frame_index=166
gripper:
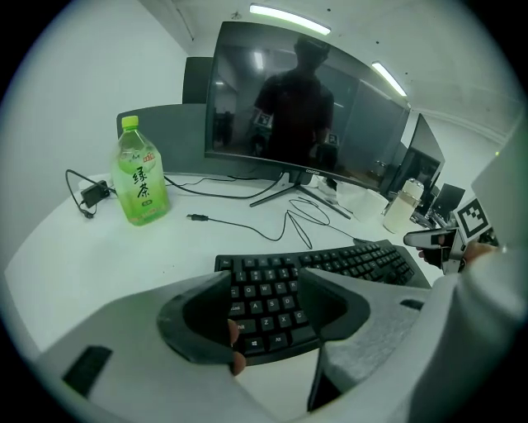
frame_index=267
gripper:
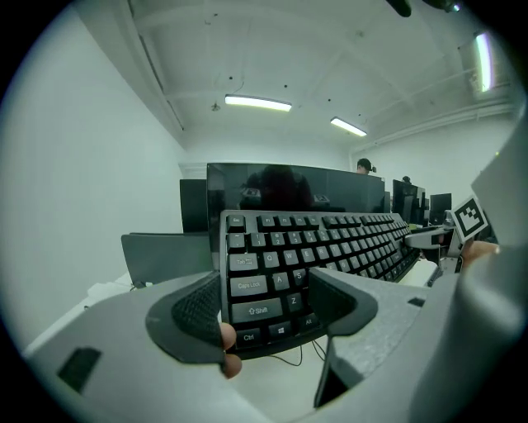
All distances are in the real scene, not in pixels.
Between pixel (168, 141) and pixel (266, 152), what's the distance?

237.5 cm.

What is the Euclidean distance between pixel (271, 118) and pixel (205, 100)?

163.5 cm.

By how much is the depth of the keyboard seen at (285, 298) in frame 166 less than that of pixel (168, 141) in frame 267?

179.7 cm.

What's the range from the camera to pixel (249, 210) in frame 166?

30.6 cm.

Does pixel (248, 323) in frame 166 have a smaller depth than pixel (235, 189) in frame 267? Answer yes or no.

Yes.

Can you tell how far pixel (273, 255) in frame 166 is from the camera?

18.1 cm.

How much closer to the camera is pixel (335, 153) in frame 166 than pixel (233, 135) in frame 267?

271.4 cm.

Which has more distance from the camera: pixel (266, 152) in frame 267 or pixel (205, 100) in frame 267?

Pixel (266, 152) in frame 267.

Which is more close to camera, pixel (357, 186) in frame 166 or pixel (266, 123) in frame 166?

Pixel (266, 123) in frame 166.

